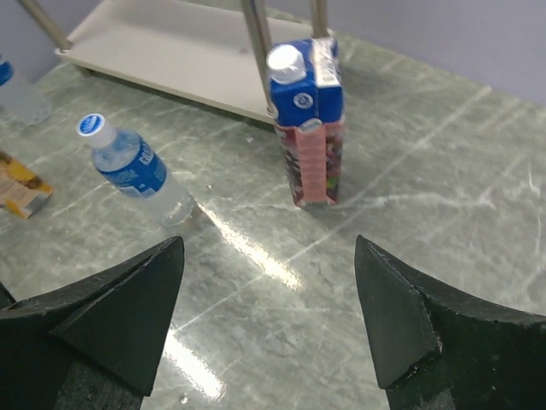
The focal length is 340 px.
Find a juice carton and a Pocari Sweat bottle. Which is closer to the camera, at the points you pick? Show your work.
Juice carton: at (304, 73), depth ≈ 29.9 cm
Pocari Sweat bottle: at (124, 158), depth ≈ 36.9 cm
Depths: 29.9 < 36.9
Closer to the camera: juice carton
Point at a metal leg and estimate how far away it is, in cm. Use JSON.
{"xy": [262, 26], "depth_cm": 36.9}
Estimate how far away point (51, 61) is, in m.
0.76
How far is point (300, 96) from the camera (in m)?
0.30
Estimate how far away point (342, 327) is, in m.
0.42
